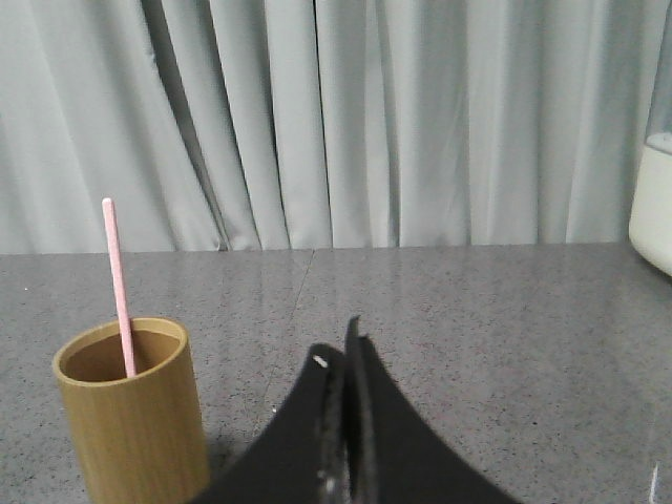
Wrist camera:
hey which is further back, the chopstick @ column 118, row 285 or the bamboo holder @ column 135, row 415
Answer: chopstick
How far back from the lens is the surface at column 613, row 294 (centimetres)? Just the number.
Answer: 63.4
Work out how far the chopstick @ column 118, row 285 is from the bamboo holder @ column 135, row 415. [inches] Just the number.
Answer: 3.8
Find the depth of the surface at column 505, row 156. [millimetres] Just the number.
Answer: 762
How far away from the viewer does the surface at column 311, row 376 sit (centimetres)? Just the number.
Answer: 9.5
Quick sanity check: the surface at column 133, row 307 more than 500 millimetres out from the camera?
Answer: yes
